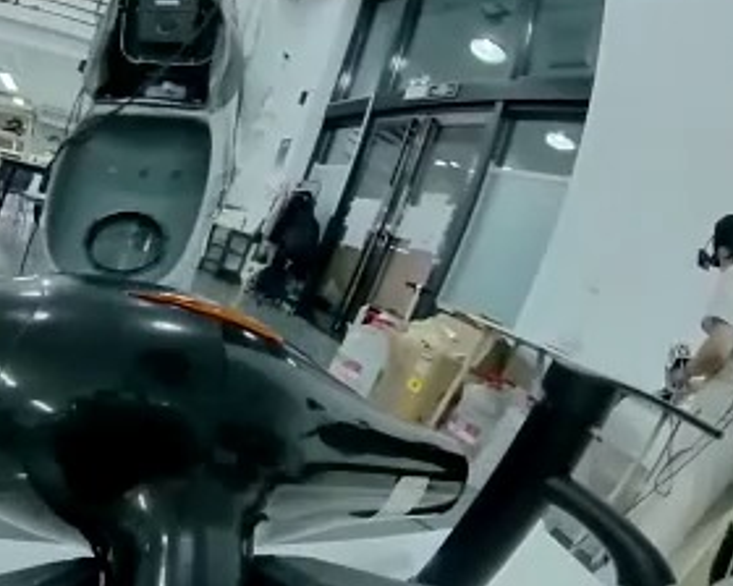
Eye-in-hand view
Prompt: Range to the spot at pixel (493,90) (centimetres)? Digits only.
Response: 366.9

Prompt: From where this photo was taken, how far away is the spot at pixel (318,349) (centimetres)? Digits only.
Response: 336.8

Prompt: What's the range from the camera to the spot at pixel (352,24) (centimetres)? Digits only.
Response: 543.6

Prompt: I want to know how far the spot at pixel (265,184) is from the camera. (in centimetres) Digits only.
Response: 554.8

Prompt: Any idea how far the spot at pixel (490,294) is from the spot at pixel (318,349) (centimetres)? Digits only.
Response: 147.3

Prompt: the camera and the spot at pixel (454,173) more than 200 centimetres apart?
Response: yes

